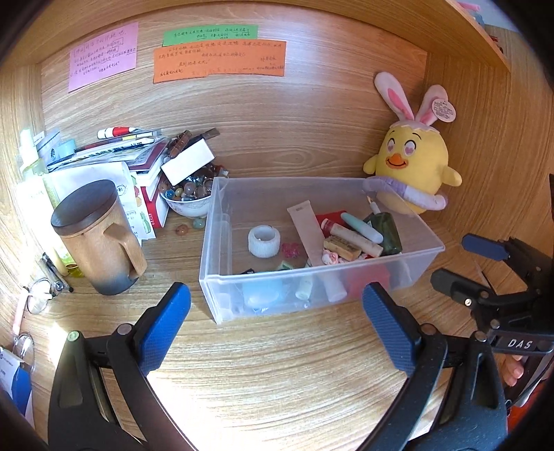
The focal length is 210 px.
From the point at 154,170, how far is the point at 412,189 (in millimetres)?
383

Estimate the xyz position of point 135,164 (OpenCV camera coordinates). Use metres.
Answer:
(-0.176, -0.075, 0.214)

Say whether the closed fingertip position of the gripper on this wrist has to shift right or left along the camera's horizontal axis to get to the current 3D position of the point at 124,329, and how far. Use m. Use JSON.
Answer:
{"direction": "left", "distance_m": 0.063}

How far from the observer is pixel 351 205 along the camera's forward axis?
32.3 cm

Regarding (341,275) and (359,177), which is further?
(359,177)

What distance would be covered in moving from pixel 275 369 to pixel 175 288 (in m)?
0.128

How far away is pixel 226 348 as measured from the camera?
0.174 meters

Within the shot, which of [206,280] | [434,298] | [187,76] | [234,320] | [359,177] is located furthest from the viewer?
[359,177]

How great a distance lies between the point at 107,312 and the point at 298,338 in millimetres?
222

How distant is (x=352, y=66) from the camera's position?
28.8 cm

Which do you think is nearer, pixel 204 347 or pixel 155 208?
pixel 204 347

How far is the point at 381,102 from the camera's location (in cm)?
33.9

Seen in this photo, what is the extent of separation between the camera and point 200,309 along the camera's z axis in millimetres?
204

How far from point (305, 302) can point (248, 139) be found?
0.906ft

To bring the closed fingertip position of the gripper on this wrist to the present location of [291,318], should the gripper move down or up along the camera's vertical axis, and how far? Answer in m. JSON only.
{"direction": "down", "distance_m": 0.063}

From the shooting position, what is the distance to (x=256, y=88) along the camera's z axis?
0.291 meters

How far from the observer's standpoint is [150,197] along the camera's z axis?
0.252 metres

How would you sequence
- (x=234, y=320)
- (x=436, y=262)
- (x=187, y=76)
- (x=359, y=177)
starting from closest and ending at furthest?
(x=234, y=320) < (x=187, y=76) < (x=436, y=262) < (x=359, y=177)

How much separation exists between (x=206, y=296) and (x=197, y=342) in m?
0.064

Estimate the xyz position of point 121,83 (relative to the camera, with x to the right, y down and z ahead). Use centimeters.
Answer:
(-25.1, -22.7, 21.4)

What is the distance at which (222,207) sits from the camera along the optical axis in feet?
0.954

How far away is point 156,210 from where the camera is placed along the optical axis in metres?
0.263

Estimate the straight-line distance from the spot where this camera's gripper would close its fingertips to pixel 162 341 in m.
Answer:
0.078

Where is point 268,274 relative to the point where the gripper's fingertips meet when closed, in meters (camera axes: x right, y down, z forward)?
(-0.006, 0.002, 0.026)

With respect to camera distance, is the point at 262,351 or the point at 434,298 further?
the point at 434,298

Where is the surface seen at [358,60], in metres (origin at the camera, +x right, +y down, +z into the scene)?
(0.149, -0.298, 0.280)

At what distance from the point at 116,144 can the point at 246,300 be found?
0.254 metres
